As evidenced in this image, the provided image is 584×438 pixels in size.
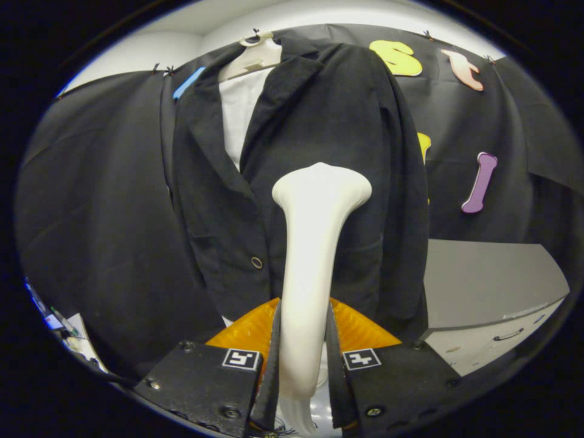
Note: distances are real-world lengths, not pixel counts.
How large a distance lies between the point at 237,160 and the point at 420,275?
333 mm

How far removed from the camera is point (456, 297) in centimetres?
20.2

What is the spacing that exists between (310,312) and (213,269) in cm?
27.7

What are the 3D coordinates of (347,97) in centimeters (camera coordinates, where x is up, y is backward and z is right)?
(17.1, -18.6, 6.4)

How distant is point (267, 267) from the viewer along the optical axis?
288mm

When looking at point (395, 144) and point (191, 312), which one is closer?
point (395, 144)

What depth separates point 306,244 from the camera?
5.28 inches

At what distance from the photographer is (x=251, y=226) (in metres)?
0.282

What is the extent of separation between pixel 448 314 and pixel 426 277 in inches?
4.16

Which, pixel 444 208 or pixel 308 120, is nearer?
pixel 308 120

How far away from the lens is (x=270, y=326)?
10.0 centimetres

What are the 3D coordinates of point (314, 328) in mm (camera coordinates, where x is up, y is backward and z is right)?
(-79, -105, 13)

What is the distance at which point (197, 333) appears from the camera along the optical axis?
1034 millimetres

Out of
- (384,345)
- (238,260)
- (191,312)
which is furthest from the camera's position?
(191,312)

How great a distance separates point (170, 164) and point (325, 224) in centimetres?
97.7

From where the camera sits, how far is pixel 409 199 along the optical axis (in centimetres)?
22.4

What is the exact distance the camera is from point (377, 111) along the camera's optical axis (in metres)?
0.187
